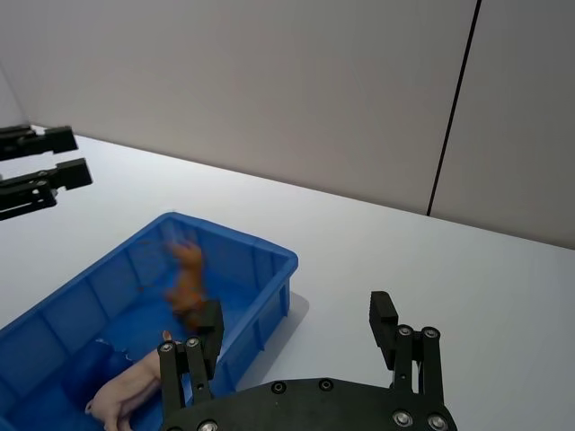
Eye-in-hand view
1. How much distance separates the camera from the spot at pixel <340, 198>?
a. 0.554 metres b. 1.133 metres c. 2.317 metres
a
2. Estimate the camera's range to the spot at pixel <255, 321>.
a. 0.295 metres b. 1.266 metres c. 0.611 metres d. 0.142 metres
a
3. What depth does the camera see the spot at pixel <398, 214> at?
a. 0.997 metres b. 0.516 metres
b
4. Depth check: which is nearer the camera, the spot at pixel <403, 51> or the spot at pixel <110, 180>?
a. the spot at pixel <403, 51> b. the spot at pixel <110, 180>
a
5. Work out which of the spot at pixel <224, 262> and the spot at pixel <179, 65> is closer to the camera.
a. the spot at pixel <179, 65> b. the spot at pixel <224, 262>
b
